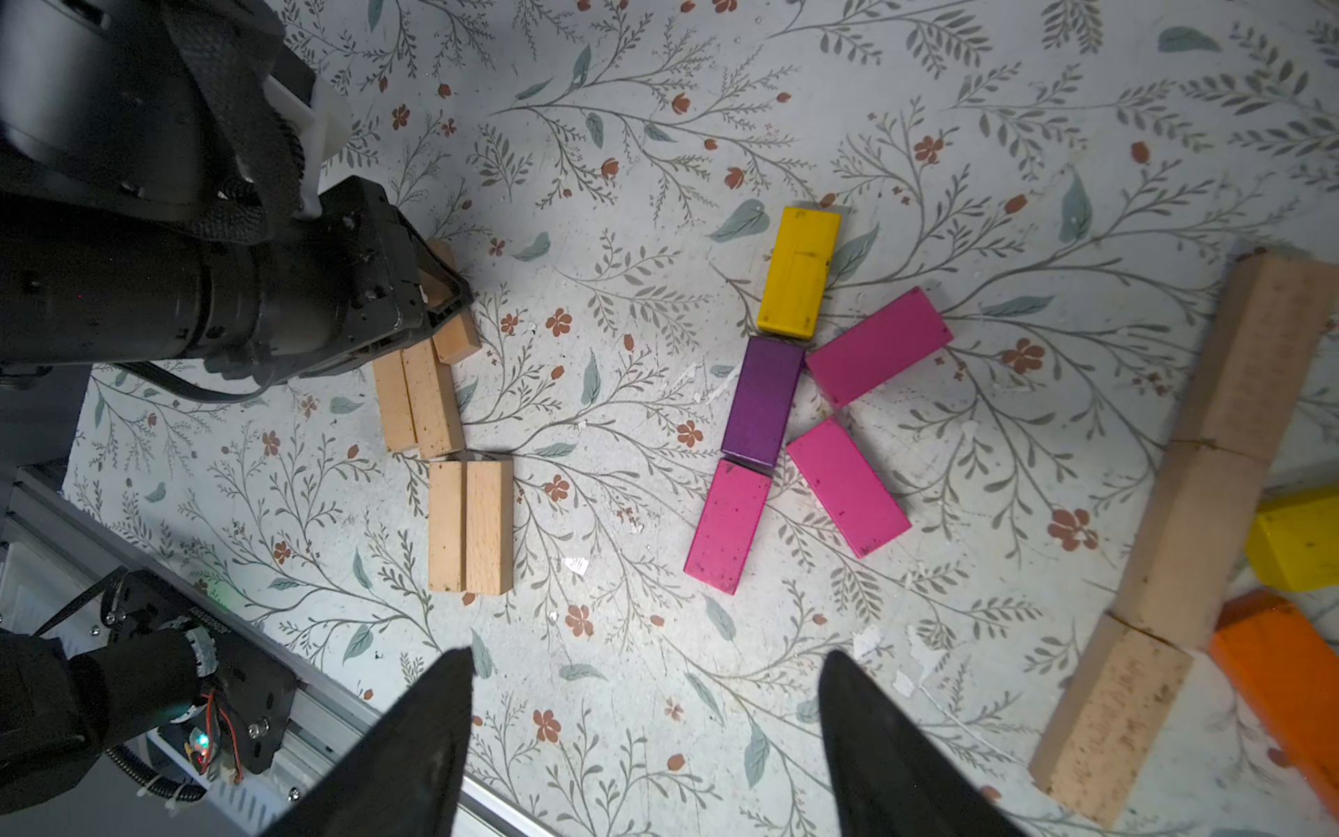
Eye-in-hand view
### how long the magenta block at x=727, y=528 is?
2.4in

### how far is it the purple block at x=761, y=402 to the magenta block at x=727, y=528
2.5in

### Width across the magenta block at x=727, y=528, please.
1.1in

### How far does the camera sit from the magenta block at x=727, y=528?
9.6in

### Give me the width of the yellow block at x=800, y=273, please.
1.1in

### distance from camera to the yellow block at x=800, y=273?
9.4in

